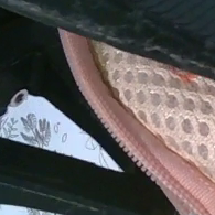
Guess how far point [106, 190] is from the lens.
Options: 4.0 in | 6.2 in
4.0 in
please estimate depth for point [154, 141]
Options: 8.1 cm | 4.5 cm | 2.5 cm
8.1 cm
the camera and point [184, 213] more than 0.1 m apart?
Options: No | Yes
No
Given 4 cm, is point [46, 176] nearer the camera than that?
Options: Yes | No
No
